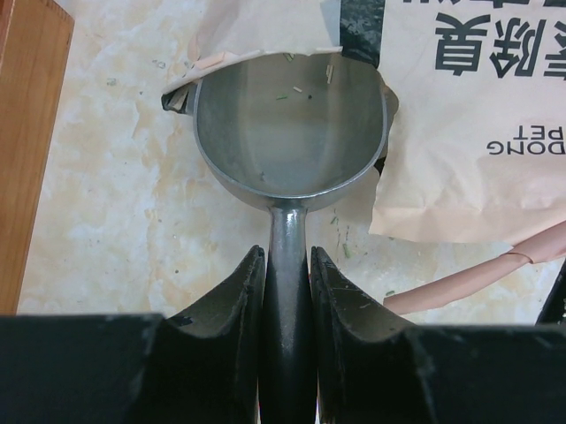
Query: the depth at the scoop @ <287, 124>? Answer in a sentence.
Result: From the viewpoint of this photo, the scoop @ <287, 124> is 17.6 cm away.
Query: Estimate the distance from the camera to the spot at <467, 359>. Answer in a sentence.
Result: From the viewpoint of this photo, the spot at <467, 359> is 3.1 cm away.
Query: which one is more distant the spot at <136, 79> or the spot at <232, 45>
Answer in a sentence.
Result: Of the spot at <136, 79> and the spot at <232, 45>, the camera is farther from the spot at <136, 79>.
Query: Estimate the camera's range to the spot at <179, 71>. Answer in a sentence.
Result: The depth of the spot at <179, 71> is 25.0 cm.
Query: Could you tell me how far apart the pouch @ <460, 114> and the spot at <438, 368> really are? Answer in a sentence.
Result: The distance from the pouch @ <460, 114> to the spot at <438, 368> is 14.2 cm.
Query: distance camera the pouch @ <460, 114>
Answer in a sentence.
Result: The depth of the pouch @ <460, 114> is 14.8 cm.
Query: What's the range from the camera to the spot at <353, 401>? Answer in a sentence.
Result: The distance from the camera to the spot at <353, 401> is 6.2 cm.
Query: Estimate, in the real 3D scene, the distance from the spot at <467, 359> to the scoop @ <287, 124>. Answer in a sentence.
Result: Measured point to point, the spot at <467, 359> and the scoop @ <287, 124> are 15.8 cm apart.
